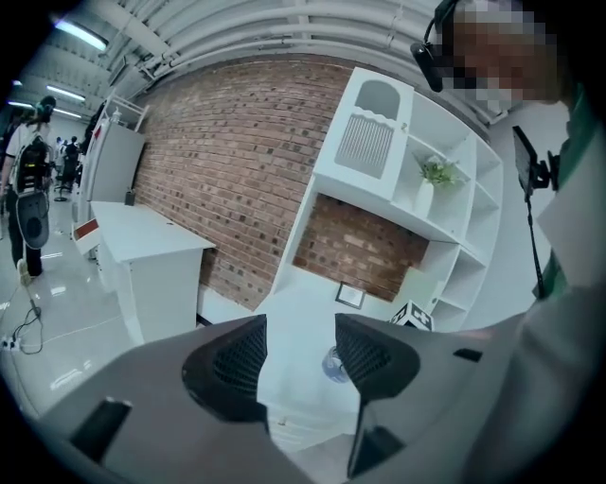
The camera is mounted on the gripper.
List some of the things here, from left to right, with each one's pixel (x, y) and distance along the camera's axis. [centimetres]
1. small picture frame: [348, 295], 76.8 cm
2. black and white cube: [410, 314], 20.0 cm
3. white vase: [423, 198], 51.7 cm

